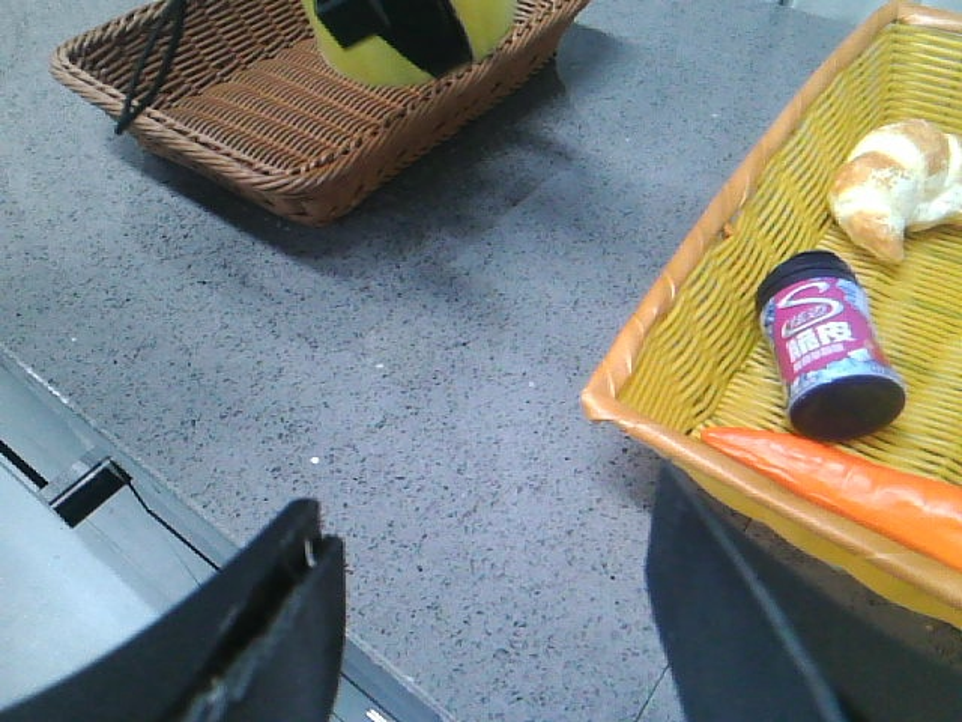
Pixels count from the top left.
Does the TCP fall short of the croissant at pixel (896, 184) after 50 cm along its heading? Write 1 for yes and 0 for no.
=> 0
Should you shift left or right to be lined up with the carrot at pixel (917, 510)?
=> I'd say right.
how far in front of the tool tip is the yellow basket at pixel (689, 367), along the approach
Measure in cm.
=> About 21.7 cm, forward only.
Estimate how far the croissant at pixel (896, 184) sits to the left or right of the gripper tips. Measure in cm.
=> 22.1 cm to the right, approximately.
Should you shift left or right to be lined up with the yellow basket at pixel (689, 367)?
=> Right, no doubt.
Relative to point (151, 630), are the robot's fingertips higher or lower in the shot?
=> The robot's fingertips are higher in the shot.
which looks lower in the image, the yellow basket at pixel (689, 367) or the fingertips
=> In the image, the fingertips appear lower than the yellow basket at pixel (689, 367).
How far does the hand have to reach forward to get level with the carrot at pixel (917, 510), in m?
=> Estimated 0.147 m.
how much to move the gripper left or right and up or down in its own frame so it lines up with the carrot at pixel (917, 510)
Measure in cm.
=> Move the gripper 16.3 cm to the right and 8.8 cm down.
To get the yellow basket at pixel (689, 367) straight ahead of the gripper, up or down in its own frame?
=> You'd move down.
